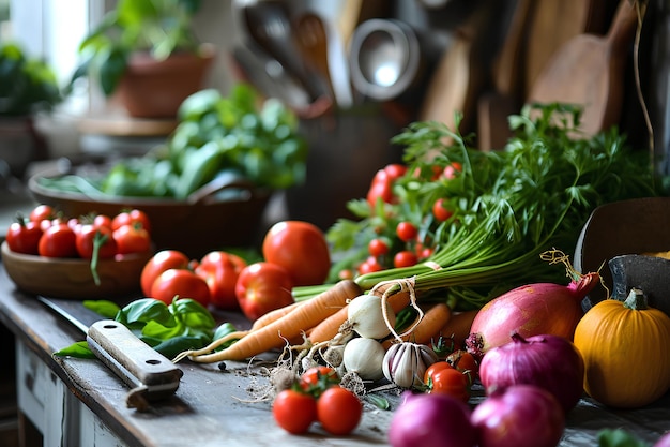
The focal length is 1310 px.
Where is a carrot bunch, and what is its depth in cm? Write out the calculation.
Position in the image: (328, 325)
Edge pixels: (176, 357), (475, 312)
Size in the image = √((475 - 176)² + (357 - 312)²) = 302 px
Actual size ≈ 26.7 cm
Depth = focal length · actual size / size in the image = 1310 · 26.7 / 302 = 115.8 cm
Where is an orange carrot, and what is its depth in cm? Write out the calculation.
Position in the image: (282, 327)
Edge pixels: (174, 359), (361, 291)
Size in the image = √((361 - 174)² + (359 - 291)²) = 199 px
Actual size ≈ 17.5 cm
Depth = focal length · actual size / size in the image = 1310 · 17.5 / 199 = 115.2 cm
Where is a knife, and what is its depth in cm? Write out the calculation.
Position in the image: (122, 354)
Edge pixels: (39, 296), (171, 395)
Size in the image = √((171 - 39)² + (395 - 296)²) = 165 px
Actual size ≈ 13.4 cm
Depth = focal length · actual size / size in the image = 1310 · 13.4 / 165 = 106.4 cm
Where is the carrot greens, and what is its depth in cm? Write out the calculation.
Position in the image: (493, 204)
Edge pixels: (294, 291), (644, 152)
Size in the image = √((644 - 294)² + (291 - 152)²) = 377 px
Actual size ≈ 34.9 cm
Depth = focal length · actual size / size in the image = 1310 · 34.9 / 377 = 121.3 cm
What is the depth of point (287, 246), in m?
1.322
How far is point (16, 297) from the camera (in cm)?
133.9
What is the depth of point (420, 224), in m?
1.315
